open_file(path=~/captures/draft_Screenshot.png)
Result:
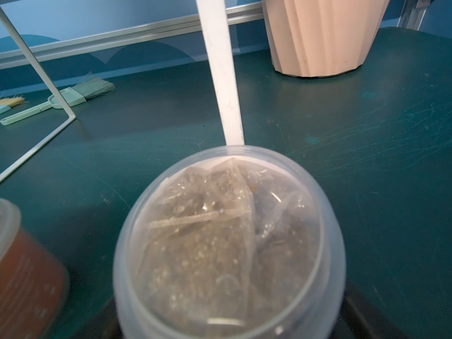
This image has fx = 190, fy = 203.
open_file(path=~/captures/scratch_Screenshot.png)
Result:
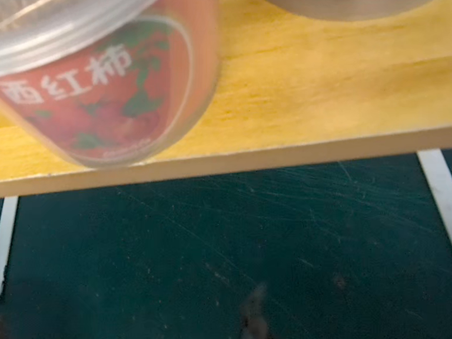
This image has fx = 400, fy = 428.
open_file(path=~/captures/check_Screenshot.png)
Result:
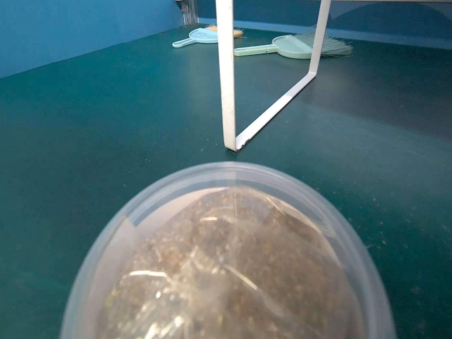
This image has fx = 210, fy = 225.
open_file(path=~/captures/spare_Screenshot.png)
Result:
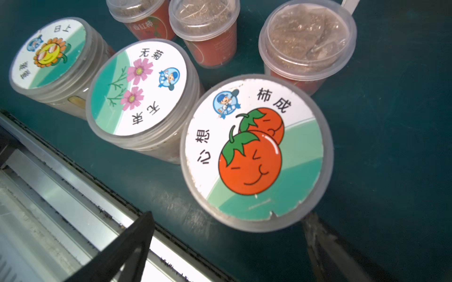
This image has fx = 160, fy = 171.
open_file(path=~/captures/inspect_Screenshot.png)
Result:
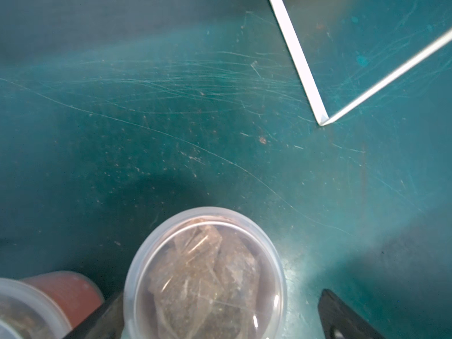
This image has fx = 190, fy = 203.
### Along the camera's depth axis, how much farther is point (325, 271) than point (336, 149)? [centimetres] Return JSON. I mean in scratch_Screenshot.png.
{"answer_cm": 13.7}

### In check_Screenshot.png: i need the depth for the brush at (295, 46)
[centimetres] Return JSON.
{"answer_cm": 40.8}

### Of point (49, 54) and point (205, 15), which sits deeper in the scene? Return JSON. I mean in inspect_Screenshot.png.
{"answer": "point (205, 15)"}

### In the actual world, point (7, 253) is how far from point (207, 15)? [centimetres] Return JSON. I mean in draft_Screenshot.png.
{"answer_cm": 13.8}

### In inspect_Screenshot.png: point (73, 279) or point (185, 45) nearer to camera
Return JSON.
{"answer": "point (73, 279)"}

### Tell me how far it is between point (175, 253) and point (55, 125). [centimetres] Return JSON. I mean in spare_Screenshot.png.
{"answer_cm": 25.4}

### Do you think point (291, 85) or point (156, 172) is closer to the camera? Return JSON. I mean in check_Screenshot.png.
{"answer": "point (156, 172)"}

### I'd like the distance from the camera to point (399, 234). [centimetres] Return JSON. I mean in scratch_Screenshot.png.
{"answer_cm": 26.7}

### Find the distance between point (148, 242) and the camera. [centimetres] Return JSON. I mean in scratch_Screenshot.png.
{"answer_cm": 27.1}

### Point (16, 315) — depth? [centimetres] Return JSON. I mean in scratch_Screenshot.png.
{"answer_cm": 25.3}

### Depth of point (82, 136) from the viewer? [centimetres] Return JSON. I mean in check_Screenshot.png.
{"answer_cm": 23.0}

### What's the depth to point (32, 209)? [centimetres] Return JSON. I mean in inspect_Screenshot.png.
{"answer_cm": 13.3}

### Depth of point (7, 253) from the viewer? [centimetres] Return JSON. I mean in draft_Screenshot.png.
{"answer_cm": 9.0}

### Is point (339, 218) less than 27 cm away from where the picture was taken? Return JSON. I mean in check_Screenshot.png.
{"answer": true}

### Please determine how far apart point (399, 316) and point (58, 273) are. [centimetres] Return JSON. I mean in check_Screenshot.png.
{"answer_cm": 18.0}

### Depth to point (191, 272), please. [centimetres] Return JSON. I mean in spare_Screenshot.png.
{"answer_cm": 14.9}

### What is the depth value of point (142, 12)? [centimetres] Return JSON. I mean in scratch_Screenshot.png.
{"answer_cm": 7.3}

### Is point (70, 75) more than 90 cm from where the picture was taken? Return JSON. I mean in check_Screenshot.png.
{"answer": false}

